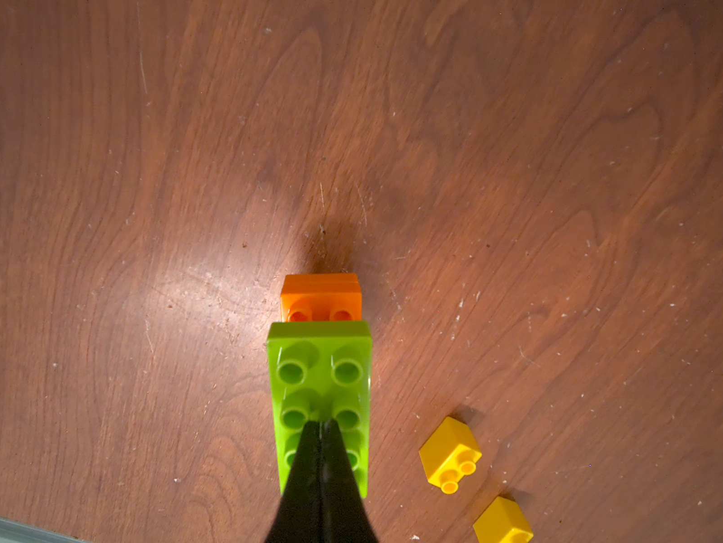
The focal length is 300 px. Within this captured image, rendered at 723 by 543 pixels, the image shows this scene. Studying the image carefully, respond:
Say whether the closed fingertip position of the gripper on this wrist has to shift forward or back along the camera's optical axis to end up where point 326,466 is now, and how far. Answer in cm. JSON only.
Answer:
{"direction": "back", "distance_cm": 2.1}

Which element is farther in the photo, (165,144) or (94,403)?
(94,403)

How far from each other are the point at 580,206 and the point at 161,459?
277 millimetres

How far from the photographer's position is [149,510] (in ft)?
0.662

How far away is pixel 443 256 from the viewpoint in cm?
15.9

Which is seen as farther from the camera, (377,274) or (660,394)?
(660,394)

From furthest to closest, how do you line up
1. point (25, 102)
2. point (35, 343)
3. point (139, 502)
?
point (139, 502)
point (35, 343)
point (25, 102)

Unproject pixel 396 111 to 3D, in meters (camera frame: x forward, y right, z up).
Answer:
(0.134, 0.014, 0.065)

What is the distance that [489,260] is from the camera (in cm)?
16.2

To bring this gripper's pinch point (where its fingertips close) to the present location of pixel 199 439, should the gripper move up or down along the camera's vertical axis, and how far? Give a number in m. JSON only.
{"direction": "down", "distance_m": 0.051}

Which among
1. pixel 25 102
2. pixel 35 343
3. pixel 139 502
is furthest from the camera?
pixel 139 502

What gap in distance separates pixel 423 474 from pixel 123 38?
27.4 cm

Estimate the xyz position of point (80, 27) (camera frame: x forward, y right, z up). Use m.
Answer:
(0.109, -0.114, 0.093)

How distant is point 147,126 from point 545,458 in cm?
28.8

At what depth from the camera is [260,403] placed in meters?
0.179

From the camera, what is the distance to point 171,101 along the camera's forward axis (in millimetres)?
121

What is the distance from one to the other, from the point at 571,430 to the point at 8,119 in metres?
0.337

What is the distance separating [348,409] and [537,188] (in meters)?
0.128

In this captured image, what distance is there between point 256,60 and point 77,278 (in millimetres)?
136

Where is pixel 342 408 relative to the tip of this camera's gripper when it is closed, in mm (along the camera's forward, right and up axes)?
(-3, 5, 11)

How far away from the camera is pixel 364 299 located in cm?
16.2

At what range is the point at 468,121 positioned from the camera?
13.9 centimetres

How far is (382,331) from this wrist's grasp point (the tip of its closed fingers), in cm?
8.0

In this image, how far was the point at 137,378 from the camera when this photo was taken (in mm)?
165

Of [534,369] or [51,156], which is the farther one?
[534,369]

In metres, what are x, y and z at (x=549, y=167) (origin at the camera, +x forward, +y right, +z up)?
(0.150, 0.084, 0.045)

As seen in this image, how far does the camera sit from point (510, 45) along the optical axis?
0.430 ft
